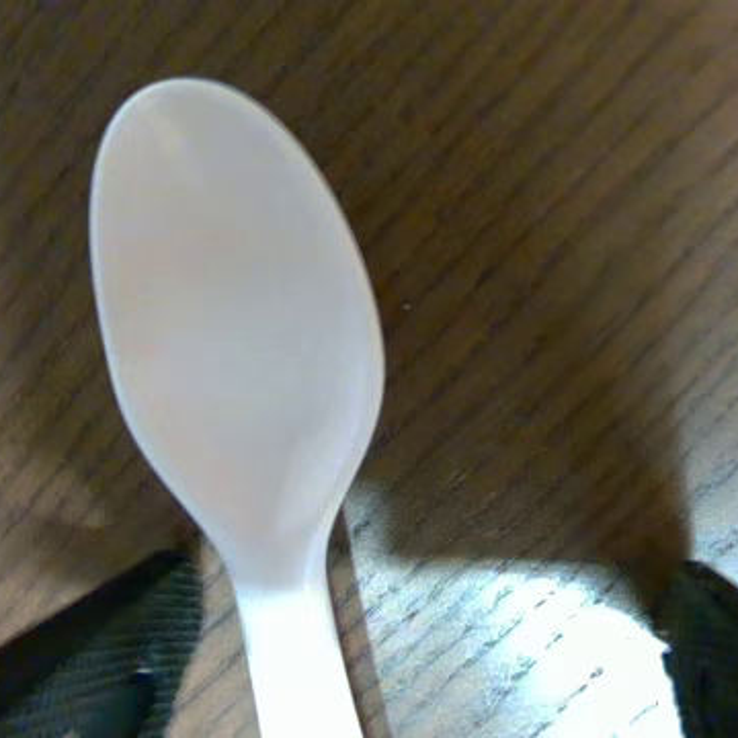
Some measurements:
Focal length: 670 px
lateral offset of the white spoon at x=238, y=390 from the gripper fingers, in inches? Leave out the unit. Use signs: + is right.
-1
